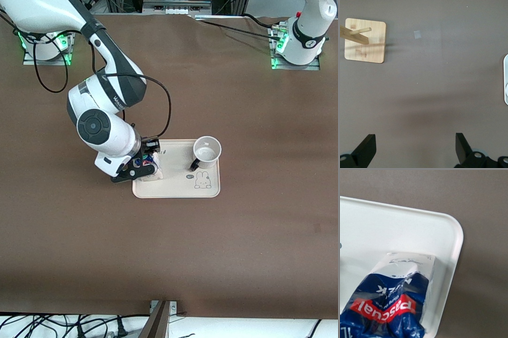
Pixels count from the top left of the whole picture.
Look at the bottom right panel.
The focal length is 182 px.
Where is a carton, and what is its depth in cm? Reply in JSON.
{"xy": [387, 298], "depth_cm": 13.9}
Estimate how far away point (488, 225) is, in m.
0.25
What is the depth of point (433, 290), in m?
0.29
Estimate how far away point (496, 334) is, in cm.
28.8
